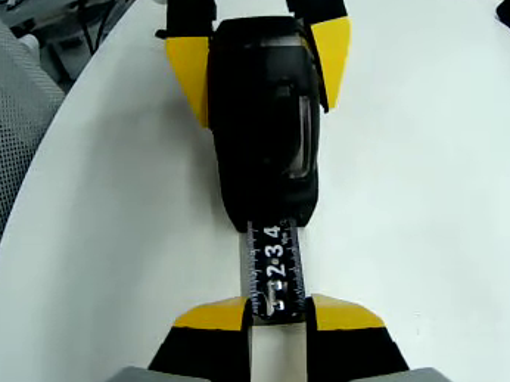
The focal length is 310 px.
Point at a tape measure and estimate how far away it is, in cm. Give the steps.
Position in the image: (276, 283)
Edge pixels: (251, 274), (301, 271)
Apparent span = sqrt((301 - 251)**2 + (274 - 271)**2) = 50 px
Real span ~ 2.1 cm
Distance = focal length * real span / apparent span = 310 * 2.1 / 50 = 13.0 cm
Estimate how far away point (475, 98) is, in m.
0.226
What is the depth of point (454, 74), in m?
0.248
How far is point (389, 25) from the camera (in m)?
0.310
